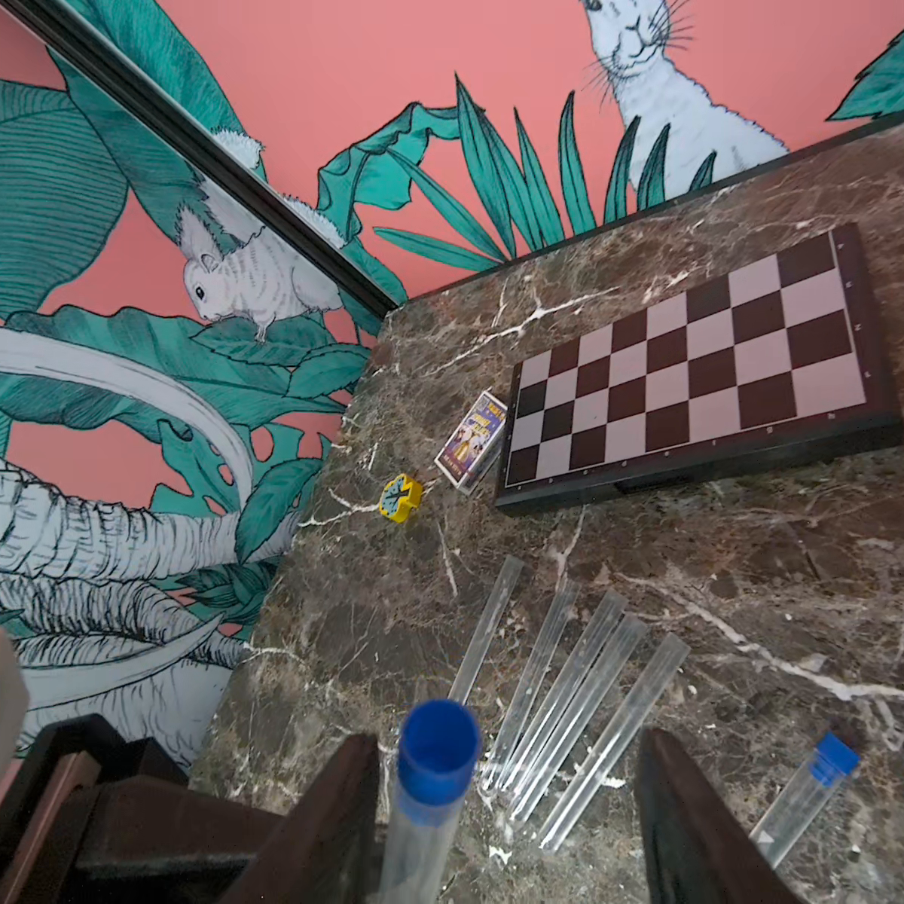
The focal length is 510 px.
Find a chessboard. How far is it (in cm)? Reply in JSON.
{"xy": [735, 381], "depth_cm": 33.3}
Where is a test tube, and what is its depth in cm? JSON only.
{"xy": [630, 717], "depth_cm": 31.6}
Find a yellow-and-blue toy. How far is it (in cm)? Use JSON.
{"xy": [398, 503], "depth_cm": 55.4}
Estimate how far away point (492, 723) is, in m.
0.378
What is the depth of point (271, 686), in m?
0.588
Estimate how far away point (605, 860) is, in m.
0.291
